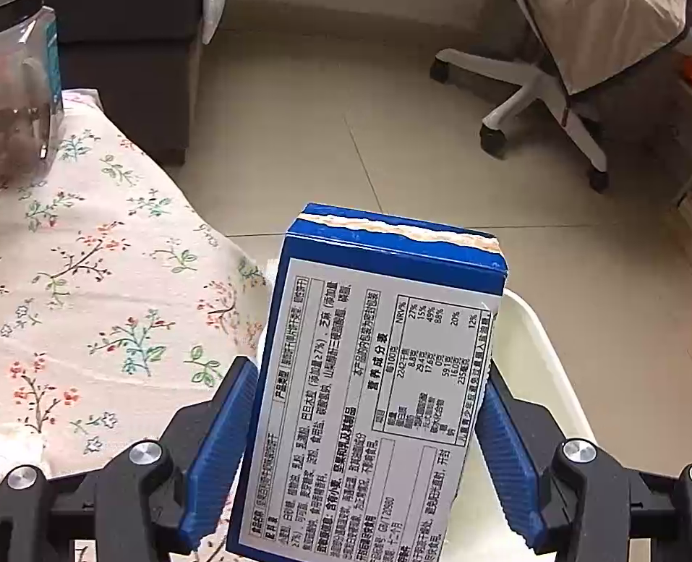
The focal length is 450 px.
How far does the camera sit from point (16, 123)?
266 millimetres

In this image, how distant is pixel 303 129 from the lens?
84.9 cm

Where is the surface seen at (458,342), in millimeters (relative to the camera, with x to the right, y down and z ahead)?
(27, 15, 103)

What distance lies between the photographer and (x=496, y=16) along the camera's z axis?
113.1 centimetres

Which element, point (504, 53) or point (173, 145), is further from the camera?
point (504, 53)

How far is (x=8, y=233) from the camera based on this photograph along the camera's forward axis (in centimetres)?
27.1

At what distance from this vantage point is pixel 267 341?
109 mm

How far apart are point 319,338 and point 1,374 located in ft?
0.796

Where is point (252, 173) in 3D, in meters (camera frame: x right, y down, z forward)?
(-0.162, -0.185, 0.745)

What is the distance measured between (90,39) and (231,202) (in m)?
0.343

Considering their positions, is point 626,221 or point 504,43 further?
point 504,43

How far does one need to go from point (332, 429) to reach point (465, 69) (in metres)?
1.214

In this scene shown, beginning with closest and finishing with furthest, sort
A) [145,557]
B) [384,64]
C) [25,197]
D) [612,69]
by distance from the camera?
[145,557], [25,197], [612,69], [384,64]

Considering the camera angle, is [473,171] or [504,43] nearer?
[473,171]

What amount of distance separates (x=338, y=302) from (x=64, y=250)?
0.877ft

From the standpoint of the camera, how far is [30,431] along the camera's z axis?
0.668 ft

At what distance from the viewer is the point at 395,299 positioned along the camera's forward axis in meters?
0.105

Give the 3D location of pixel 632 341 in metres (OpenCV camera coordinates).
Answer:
(0.549, 0.123, 0.729)

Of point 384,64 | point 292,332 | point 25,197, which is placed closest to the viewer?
point 292,332

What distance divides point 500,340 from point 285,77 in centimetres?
84.5

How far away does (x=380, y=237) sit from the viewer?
0.111 meters

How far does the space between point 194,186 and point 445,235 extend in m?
0.661

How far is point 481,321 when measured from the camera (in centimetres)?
10.3
